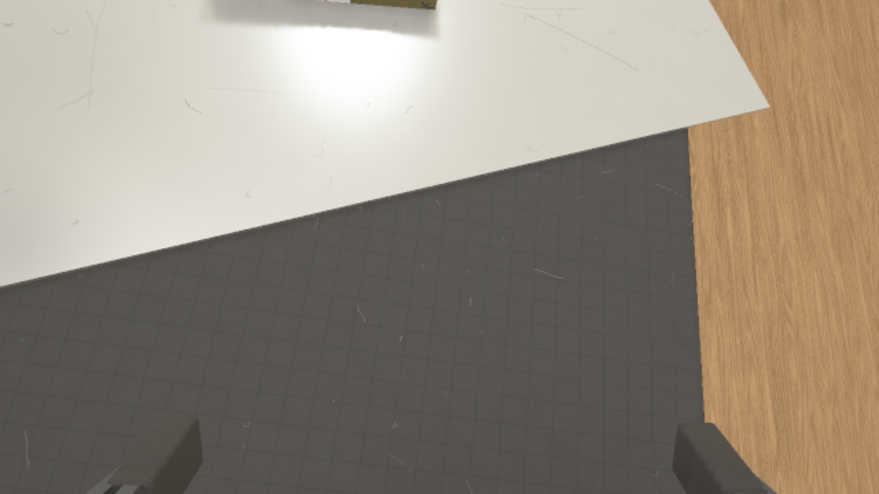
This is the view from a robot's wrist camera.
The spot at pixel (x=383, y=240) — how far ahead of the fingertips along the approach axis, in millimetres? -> 179 mm.
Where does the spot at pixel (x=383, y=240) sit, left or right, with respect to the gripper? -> Left.
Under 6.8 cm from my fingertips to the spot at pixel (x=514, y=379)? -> No.
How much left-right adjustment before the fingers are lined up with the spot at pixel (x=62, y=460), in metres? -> 0.141 m to the left.
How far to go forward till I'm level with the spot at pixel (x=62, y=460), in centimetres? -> 10.9 cm.
